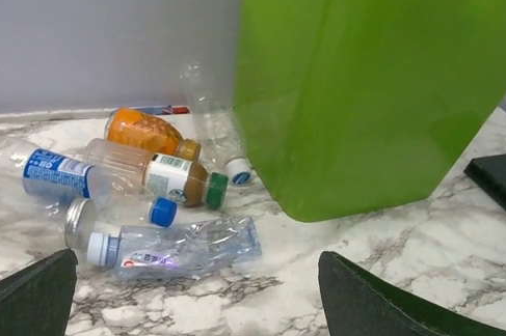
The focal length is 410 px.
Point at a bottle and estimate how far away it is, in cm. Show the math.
Position in the image: (176, 178)
Edge pixels: (88, 145), (224, 196)
Apparent size = √((224 - 88)² + (196 - 145)²) = 145 px
Real size ≈ 17.3 cm
Distance = focal length · real size / apparent size = 410 · 17.3 / 145 = 48.9 cm
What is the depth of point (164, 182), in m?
0.464
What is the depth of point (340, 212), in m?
0.499
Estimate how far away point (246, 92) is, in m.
0.541
